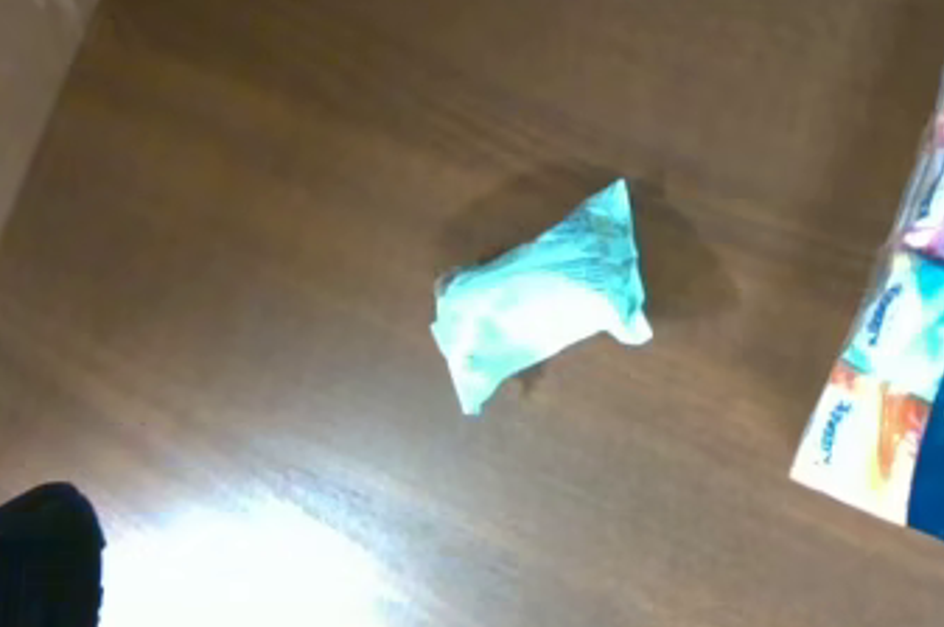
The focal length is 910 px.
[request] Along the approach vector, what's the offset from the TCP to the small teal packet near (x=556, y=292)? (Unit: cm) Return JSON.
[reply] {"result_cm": 29.9}
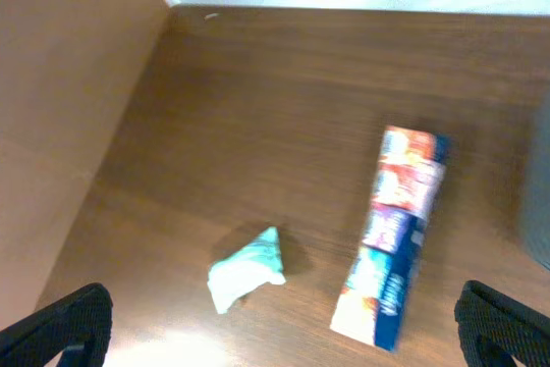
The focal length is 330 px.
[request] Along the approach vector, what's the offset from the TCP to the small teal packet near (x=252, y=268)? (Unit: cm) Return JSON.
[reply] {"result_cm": 28.2}
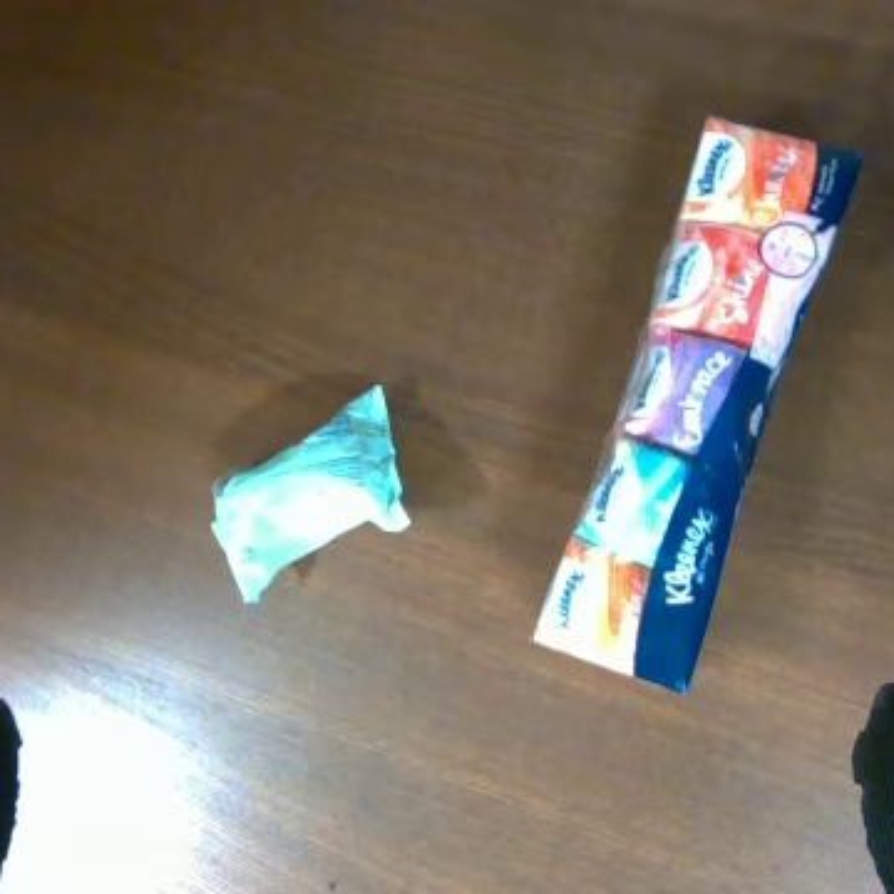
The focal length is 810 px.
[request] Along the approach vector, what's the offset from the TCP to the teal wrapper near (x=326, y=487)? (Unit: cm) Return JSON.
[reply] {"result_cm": 29.9}
